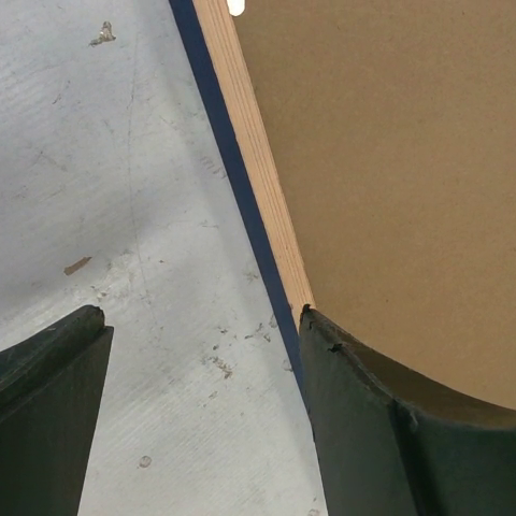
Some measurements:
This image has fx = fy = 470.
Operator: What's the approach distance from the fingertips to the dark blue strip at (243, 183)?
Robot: about 85 millimeters
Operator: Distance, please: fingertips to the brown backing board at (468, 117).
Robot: about 181 millimeters
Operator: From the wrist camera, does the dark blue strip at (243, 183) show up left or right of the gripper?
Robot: right
